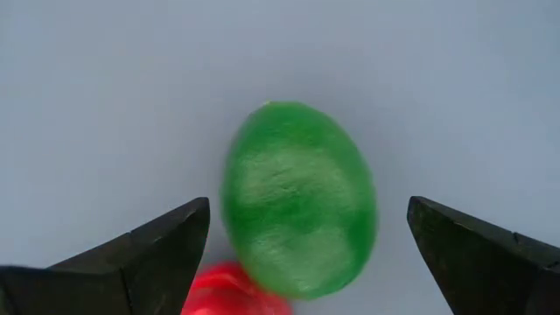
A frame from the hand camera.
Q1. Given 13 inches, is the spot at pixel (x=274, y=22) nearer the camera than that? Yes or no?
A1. Yes

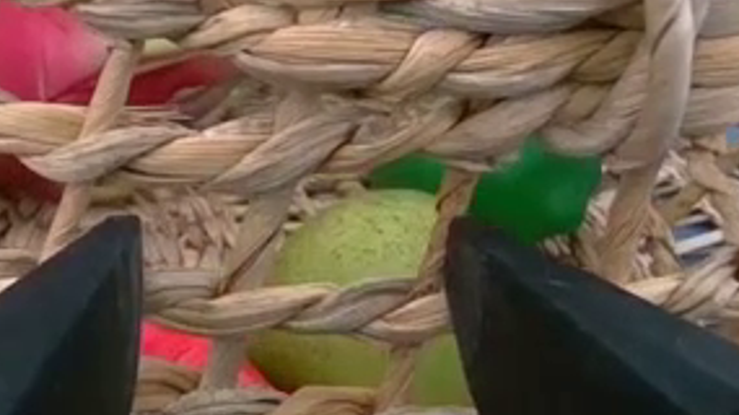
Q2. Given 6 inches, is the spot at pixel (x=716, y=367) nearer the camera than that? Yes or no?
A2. Yes

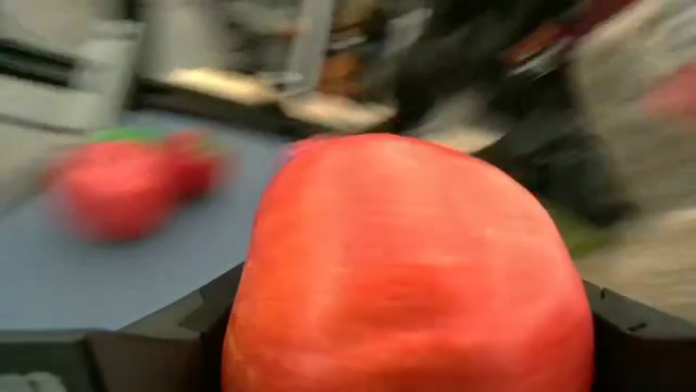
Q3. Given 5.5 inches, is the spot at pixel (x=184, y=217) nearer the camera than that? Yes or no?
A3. No

